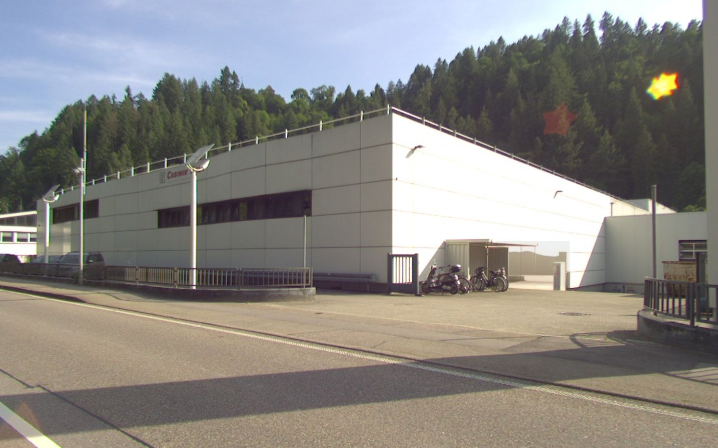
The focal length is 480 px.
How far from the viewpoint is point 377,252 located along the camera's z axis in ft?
64.5

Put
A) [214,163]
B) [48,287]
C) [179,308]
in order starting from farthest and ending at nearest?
[214,163], [48,287], [179,308]

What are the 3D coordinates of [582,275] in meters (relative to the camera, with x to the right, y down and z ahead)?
(17.86, 4.03, 38.33)

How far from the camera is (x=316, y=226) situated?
22.1m

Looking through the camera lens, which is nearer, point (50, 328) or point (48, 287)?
point (50, 328)

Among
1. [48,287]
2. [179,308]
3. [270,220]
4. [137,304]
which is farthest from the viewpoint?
[270,220]

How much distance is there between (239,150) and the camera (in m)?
25.8

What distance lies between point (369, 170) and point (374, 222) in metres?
2.14

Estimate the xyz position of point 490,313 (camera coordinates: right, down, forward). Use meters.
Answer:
(3.16, 2.11, 11.50)

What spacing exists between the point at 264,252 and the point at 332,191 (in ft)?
16.6

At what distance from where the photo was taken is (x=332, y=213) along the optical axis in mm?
21455

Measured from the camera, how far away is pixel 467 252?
21549mm

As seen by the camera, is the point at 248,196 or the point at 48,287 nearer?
the point at 48,287

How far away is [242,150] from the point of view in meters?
25.6

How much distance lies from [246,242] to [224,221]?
3287 millimetres

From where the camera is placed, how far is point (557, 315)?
11363 millimetres

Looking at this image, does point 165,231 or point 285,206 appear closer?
point 285,206

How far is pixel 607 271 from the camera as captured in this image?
143ft

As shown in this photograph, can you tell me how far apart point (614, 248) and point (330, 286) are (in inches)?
1283

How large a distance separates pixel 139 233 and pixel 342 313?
27.3 meters

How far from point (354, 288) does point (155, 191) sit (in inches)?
730

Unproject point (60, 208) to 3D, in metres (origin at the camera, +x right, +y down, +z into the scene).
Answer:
(-27.27, -1.32, 43.66)

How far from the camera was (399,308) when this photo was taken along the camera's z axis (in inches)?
504
